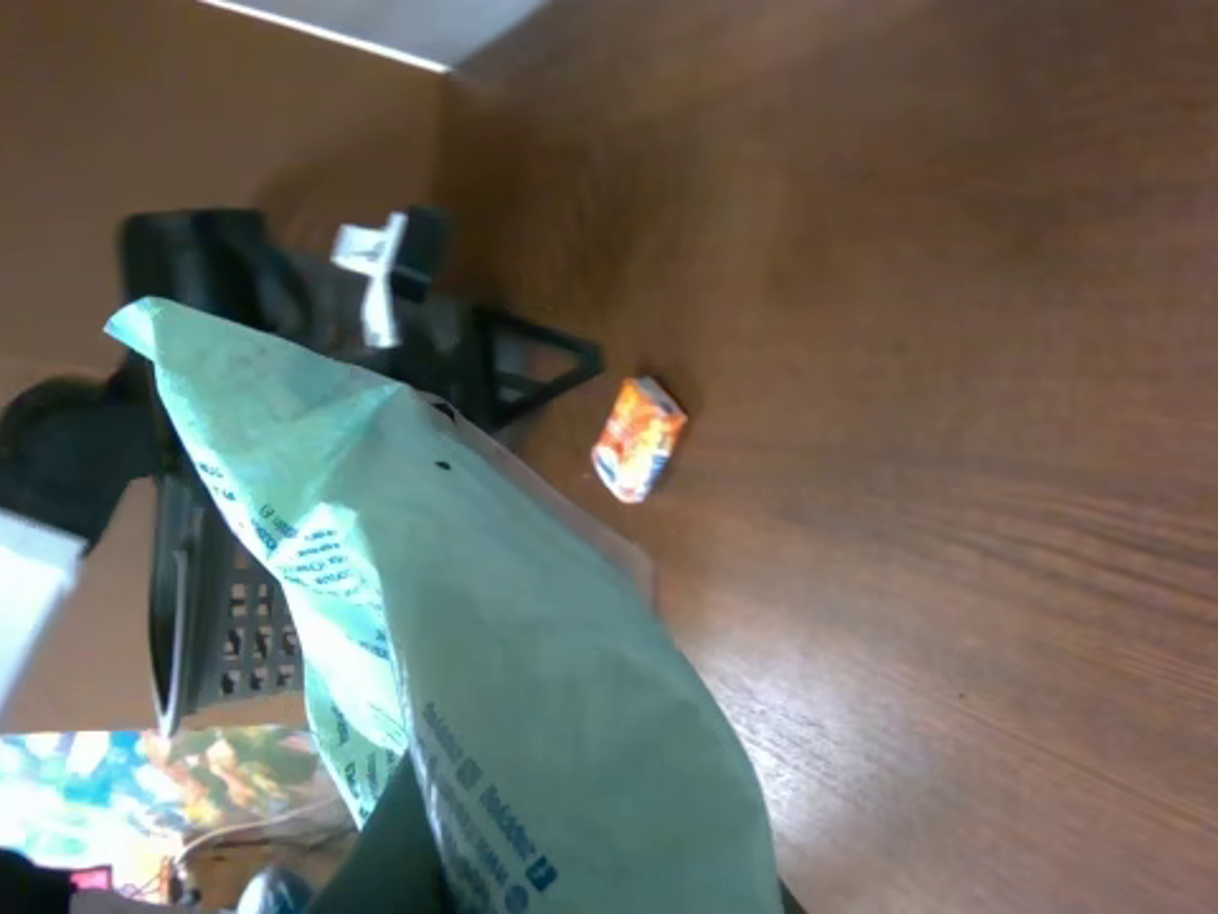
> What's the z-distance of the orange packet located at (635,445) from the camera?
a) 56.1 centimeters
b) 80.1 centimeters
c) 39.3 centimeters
a
